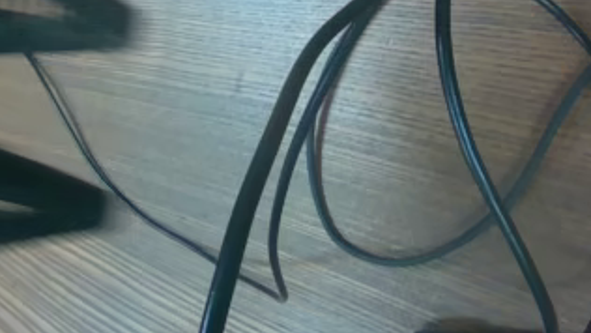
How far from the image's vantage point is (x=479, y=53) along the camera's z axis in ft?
0.933

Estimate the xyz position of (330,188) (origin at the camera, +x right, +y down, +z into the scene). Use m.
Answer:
(0.017, 0.011, 0.326)

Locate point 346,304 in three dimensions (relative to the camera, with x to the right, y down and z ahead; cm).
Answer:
(2.6, 7.2, 32.3)

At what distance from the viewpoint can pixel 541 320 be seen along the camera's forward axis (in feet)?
0.906

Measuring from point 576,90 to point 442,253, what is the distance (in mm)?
89

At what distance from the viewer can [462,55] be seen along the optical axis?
288 mm

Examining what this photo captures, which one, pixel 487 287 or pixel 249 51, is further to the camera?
pixel 249 51

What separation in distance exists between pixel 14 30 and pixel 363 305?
0.215 meters

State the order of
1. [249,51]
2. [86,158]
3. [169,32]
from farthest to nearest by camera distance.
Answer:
[86,158]
[169,32]
[249,51]

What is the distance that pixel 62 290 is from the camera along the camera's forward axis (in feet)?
1.477

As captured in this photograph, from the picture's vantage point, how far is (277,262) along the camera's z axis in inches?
13.57

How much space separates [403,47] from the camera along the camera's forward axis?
302 millimetres

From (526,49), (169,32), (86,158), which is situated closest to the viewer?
(526,49)

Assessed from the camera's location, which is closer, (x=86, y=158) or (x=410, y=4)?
(x=410, y=4)

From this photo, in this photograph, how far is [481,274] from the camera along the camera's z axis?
0.288 meters

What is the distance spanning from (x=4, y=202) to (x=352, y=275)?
218 mm

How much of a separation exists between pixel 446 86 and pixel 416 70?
1.7 centimetres

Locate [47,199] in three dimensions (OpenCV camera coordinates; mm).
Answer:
(-58, 8, 136)

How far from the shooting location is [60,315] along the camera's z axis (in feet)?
1.488

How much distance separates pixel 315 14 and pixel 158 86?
118 millimetres

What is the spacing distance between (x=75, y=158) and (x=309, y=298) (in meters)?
0.211

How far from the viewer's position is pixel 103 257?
1.387 feet

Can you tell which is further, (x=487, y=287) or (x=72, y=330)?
(x=72, y=330)
